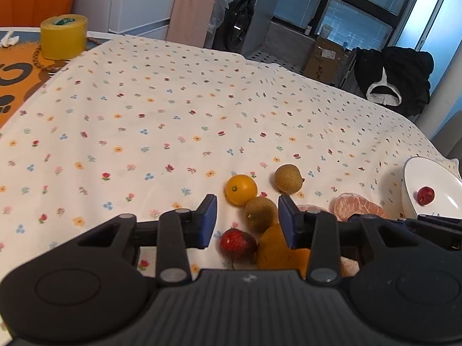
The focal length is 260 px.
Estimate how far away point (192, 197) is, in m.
0.197
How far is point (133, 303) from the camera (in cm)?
4.6
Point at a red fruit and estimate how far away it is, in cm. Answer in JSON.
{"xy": [237, 245], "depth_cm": 15.7}
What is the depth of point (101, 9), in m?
0.701
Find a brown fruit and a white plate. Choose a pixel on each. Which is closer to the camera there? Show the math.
Brown fruit: pixel (260, 211), depth ~ 18.4 cm
White plate: pixel (453, 200), depth ~ 29.0 cm
Comparison: 18.4 < 29.0
Closer to the camera: brown fruit
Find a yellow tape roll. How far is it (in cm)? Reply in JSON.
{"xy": [62, 34], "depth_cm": 27.1}
